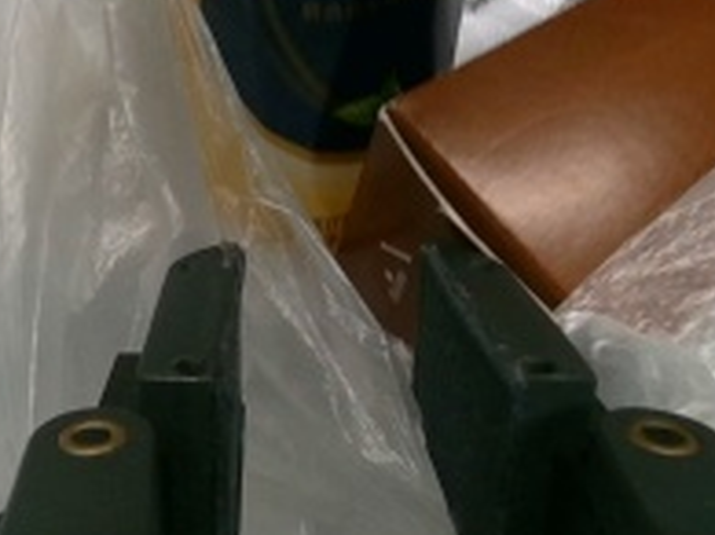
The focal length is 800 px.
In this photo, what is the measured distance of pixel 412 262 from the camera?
106 mm

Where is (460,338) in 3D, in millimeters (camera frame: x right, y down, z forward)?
(10, 7, 85)

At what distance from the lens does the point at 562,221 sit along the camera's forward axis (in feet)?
0.29

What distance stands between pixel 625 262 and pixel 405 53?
47 mm

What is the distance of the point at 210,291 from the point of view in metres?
0.09

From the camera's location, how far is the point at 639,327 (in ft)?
0.29

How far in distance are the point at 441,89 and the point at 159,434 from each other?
61 millimetres

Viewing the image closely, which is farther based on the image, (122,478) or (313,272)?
(313,272)

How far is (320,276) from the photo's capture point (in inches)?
5.09

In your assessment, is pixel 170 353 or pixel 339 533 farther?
pixel 339 533

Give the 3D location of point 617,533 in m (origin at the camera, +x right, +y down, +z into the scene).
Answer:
(0.020, 0.021, 0.065)

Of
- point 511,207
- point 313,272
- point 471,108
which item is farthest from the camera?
point 313,272

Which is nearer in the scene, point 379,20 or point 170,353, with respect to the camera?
point 170,353

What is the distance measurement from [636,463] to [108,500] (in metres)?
0.04

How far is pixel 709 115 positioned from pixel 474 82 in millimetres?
29

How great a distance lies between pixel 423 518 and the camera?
0.11 meters

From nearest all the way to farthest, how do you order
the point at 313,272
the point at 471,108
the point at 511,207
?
the point at 511,207 < the point at 471,108 < the point at 313,272

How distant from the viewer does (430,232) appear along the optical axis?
0.323 ft

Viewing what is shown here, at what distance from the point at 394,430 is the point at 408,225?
0.103ft

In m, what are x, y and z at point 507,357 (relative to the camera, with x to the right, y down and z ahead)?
(0.013, 0.008, 0.076)

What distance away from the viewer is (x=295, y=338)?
0.13 meters

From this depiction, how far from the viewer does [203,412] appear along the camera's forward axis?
73mm

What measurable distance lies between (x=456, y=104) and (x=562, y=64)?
0.02 meters
